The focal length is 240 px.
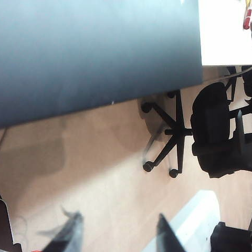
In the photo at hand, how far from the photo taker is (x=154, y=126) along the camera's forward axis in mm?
1687

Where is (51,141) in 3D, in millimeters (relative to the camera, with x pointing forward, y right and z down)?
(1043, -318, 68)

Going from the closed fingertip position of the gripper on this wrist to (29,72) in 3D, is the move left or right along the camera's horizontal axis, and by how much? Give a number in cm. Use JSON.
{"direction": "left", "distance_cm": 4.4}

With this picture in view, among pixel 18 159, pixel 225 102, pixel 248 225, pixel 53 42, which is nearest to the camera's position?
pixel 53 42

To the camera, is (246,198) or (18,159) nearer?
(18,159)

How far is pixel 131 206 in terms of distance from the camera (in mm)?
1453

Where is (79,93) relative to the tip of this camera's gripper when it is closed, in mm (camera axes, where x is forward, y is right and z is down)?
(48, -25, -57)

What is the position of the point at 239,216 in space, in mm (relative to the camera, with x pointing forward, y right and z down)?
(3393, 1651, 1332)

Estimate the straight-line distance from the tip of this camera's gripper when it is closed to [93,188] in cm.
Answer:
116.9

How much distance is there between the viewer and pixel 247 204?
3.857m

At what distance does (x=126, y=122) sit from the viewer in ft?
4.742

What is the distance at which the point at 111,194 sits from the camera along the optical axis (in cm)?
132.2

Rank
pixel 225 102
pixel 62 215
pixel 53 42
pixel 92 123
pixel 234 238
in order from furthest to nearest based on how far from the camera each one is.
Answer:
pixel 225 102 → pixel 92 123 → pixel 62 215 → pixel 234 238 → pixel 53 42

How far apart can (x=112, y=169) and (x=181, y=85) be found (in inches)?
44.37

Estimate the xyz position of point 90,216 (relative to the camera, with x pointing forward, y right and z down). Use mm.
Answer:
(1200, -175, 452)

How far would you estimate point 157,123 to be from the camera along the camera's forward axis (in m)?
1.728

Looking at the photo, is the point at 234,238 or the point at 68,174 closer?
the point at 234,238

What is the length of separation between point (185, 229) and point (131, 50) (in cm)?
26.1

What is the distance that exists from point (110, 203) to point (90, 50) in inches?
49.27

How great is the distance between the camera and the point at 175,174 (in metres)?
1.781

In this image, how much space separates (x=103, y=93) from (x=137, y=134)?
1379 mm

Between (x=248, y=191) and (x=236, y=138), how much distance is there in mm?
3293

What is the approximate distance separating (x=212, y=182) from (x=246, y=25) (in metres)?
2.259

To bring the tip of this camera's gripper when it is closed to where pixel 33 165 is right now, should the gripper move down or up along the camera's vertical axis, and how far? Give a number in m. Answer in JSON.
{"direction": "down", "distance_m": 0.117}

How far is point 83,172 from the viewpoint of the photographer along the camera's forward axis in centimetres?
117.5

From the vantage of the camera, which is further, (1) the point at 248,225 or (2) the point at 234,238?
(1) the point at 248,225

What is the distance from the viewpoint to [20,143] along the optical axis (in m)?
0.937
